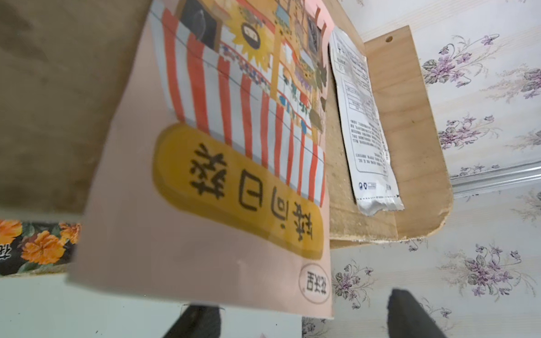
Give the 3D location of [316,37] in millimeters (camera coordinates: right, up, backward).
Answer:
(30, 80, -189)

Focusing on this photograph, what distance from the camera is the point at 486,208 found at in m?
0.778

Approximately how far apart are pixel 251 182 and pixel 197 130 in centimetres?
2.5

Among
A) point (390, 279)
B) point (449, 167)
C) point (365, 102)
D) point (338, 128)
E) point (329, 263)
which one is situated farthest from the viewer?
point (390, 279)

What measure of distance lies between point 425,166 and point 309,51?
162mm

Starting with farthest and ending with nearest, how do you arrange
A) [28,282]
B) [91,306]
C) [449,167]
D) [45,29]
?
[449,167], [91,306], [28,282], [45,29]

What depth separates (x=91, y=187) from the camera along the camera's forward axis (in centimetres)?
6.7

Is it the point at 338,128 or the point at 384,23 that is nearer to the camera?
the point at 338,128

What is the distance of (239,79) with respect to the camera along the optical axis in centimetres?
11.2

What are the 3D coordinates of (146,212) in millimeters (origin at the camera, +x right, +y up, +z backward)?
(-28, -9, -75)

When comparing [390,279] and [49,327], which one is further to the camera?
[390,279]

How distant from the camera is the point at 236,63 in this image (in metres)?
0.113

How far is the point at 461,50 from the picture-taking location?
18.10 inches

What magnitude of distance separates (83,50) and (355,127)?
179 mm

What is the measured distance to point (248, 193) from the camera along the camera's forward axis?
104mm

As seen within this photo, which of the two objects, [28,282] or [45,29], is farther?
[28,282]

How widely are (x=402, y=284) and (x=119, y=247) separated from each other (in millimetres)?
922

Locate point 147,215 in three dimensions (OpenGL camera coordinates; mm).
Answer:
(-27, -9, -76)

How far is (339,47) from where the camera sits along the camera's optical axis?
224 mm

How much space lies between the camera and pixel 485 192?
0.787 m

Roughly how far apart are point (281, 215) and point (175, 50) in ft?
0.212

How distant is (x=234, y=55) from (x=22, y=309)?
17.81 inches

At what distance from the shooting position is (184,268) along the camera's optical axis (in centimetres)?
8.1
